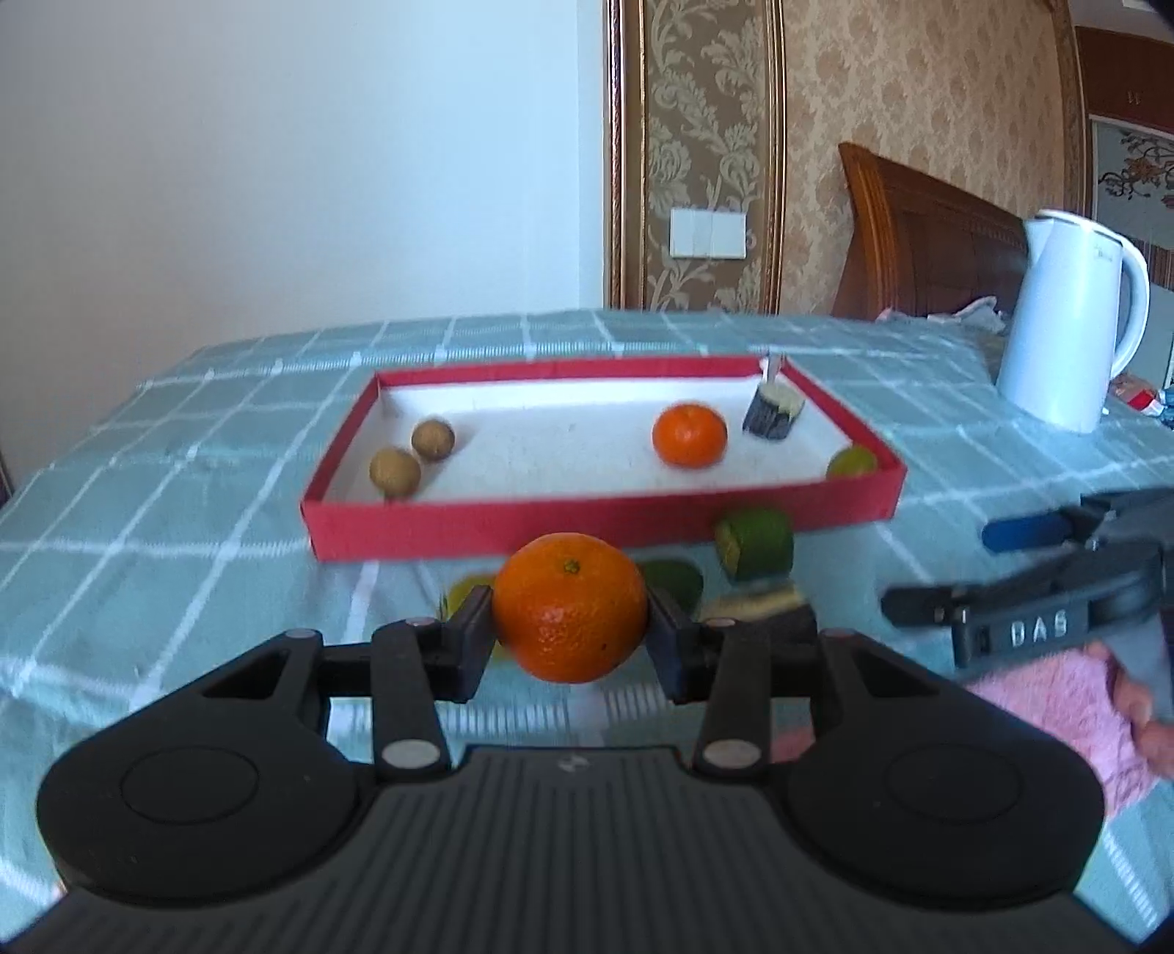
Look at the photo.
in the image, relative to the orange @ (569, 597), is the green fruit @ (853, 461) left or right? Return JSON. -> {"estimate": "right"}
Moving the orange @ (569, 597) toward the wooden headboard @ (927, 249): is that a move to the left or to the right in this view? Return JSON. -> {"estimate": "right"}
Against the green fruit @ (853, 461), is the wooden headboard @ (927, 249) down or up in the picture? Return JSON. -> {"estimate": "up"}
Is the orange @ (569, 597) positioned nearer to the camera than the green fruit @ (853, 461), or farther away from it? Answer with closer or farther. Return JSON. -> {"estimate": "closer"}
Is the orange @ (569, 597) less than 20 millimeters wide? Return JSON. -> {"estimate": false}
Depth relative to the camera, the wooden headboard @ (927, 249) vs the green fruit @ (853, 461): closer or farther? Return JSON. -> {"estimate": "farther"}
